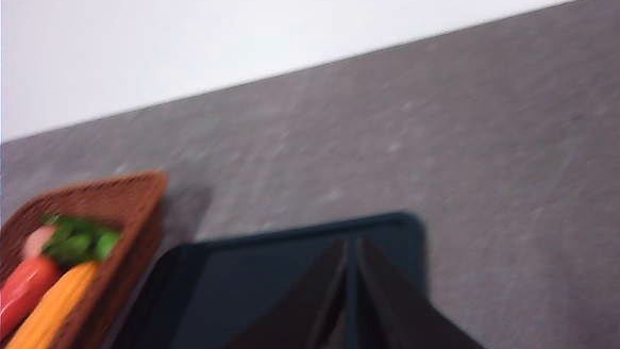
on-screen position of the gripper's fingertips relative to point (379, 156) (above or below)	below
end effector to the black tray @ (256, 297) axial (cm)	22.9
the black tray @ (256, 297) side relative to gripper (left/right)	left
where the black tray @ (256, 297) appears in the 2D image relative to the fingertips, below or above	below
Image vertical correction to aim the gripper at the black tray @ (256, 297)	down
